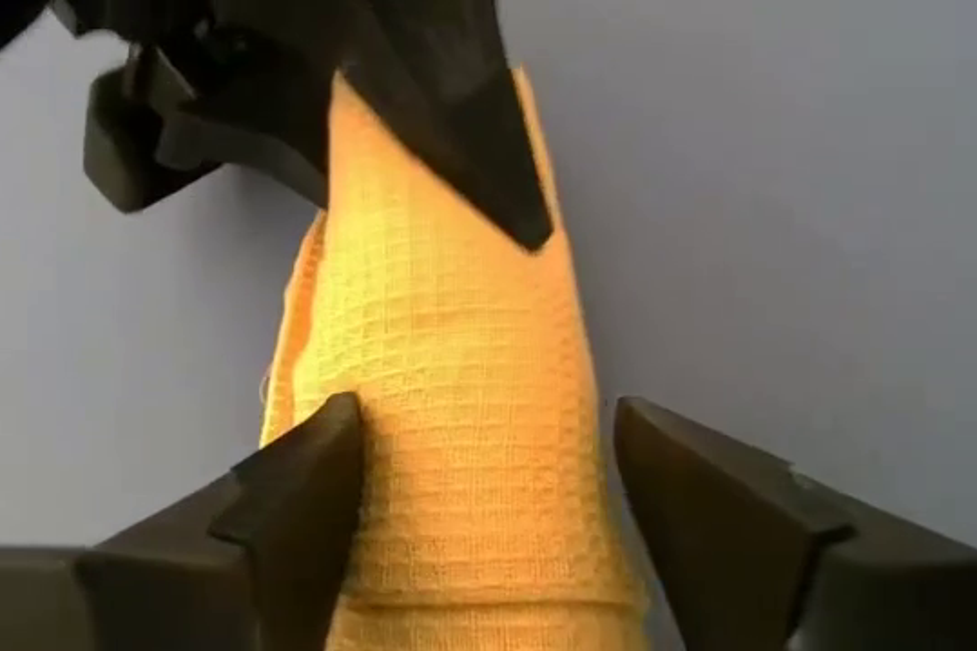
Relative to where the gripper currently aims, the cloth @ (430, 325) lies 12 mm left and 20 mm up.
